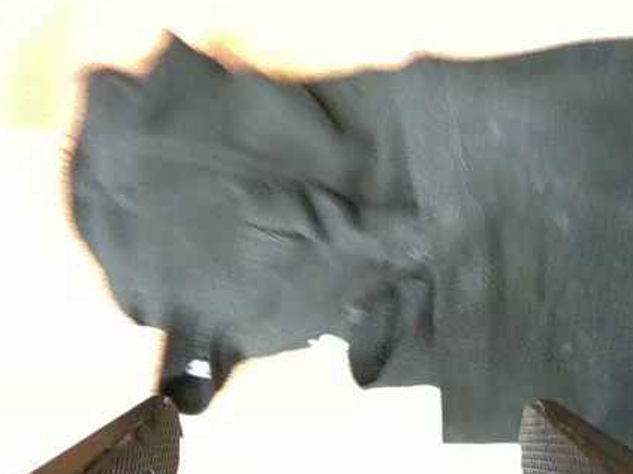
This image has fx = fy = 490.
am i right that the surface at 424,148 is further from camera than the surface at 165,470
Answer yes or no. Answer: Yes.
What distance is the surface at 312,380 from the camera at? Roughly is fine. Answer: About 28 cm.
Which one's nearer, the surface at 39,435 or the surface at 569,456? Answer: The surface at 569,456.
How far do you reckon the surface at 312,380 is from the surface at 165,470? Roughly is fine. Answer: About 20 cm.
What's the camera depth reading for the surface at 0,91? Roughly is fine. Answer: About 42 cm.
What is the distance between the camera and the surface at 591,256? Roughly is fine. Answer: About 18 cm.
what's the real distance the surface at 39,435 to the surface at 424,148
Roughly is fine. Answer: About 49 cm.
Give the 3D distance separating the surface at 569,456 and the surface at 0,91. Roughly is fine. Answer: About 48 cm.
